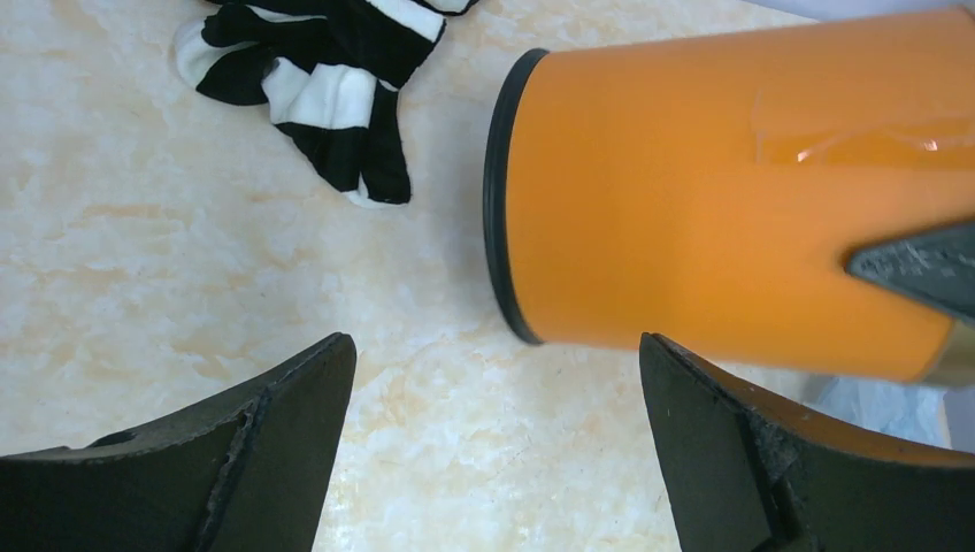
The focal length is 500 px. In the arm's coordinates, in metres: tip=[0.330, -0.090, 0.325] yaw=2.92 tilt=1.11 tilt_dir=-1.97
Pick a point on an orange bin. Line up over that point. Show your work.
Orange bin: pixel (708, 160)
Spot straight below the gripper: (376, 365)
Offset right in the picture ≈ 0.135 m
Offset up in the picture ≈ 0.101 m
Picture right, in the arm's axes = (cos(yaw), sin(yaw)) = (cos(2.92), sin(2.92)) = (-0.976, 0.220)
Picture up, in the arm's axes = (-sin(yaw), cos(yaw)) = (-0.220, -0.976)
Move = offset right · picture right + offset up · picture up = 0.135 · (-0.976, 0.220) + 0.101 · (-0.220, -0.976) = (-0.154, -0.069) m
New position = tip + move = (0.330, -0.090) + (-0.154, -0.069) = (0.176, -0.159) m
Length of the move = √((-0.154)² + (-0.069)²) = 0.169 m
Already lined up (within 0.02 m)? 0.169 ≥ 0.02, so no
